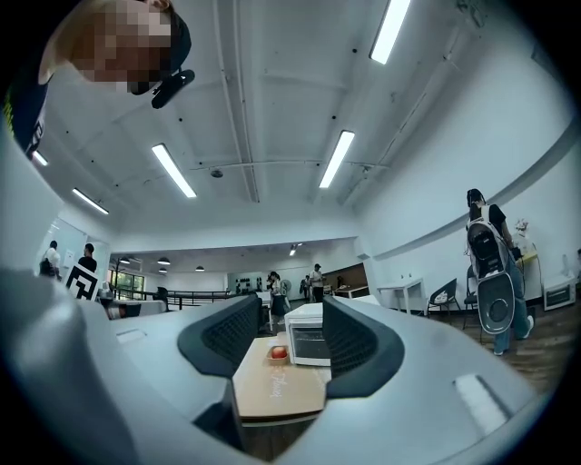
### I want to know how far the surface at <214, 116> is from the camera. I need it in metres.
1.641 metres, roughly.

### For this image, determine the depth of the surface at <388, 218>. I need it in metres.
About 2.734 metres.

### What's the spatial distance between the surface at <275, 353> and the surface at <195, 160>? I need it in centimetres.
The distance is about 329.9 centimetres.

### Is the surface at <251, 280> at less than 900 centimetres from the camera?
yes

